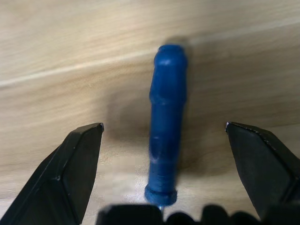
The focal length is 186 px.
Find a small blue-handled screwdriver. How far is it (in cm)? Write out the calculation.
Position in the image: (166, 136)
Endpoints: (150, 124), (180, 127)
Size in the image = √((180 − 150)² + (127 − 124)²) = 30 px
Physical size ≈ 1.6 cm
Distance = focal length × physical size / size in the image = 186 × 1.6 / 30 = 9.9 cm
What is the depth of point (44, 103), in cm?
12.9
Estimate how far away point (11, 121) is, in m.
0.133
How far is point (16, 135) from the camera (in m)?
0.132
